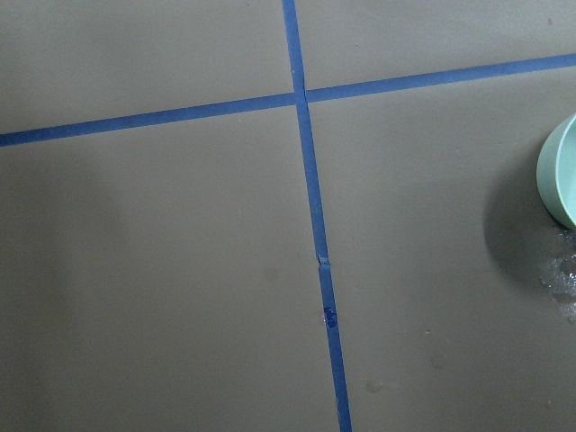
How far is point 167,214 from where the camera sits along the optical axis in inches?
13.32

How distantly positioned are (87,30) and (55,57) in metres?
0.034

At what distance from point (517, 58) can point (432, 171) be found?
11.1 cm

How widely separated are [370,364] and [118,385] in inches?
8.20

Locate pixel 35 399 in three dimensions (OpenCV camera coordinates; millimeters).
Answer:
(-210, 150, 346)

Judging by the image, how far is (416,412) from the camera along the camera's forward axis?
0.345 meters

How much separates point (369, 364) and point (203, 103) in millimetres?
251

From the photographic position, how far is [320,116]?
0.333 metres

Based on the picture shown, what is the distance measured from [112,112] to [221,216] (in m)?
0.120

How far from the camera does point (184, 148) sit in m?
0.336

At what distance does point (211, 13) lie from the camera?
330 mm

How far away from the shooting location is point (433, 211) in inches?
13.26

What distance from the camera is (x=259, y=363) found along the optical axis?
0.344 meters

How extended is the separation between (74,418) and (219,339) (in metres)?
0.139

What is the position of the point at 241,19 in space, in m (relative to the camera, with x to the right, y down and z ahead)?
(-0.037, -0.157, 0.330)

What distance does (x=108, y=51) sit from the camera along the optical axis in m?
0.332

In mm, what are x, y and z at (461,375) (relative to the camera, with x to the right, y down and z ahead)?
(142, 129, 343)

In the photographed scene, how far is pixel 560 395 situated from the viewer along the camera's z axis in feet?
1.126
